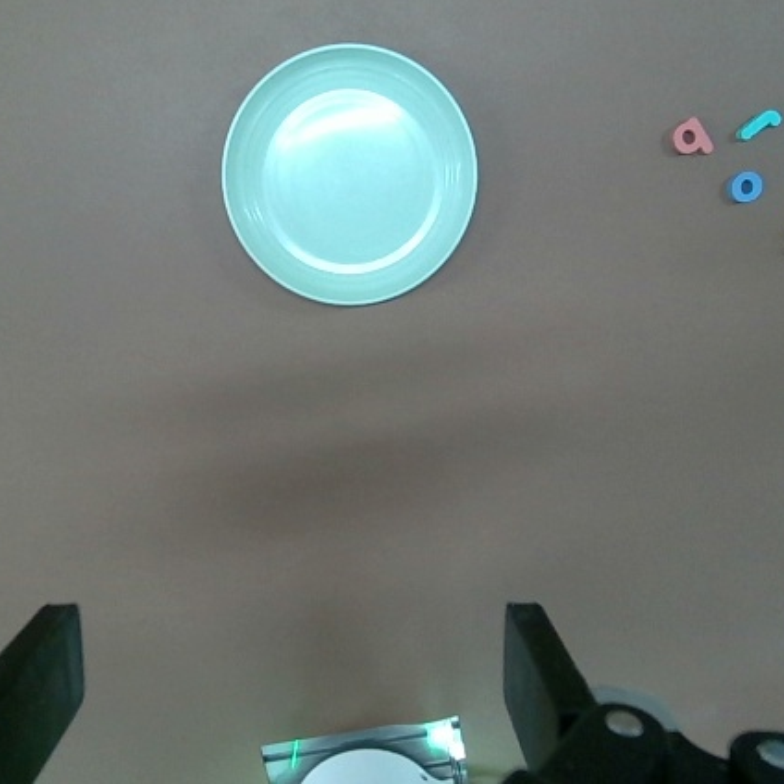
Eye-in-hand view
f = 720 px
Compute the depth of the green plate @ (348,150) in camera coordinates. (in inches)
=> 22.5 in.
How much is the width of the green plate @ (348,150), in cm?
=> 19.7 cm.
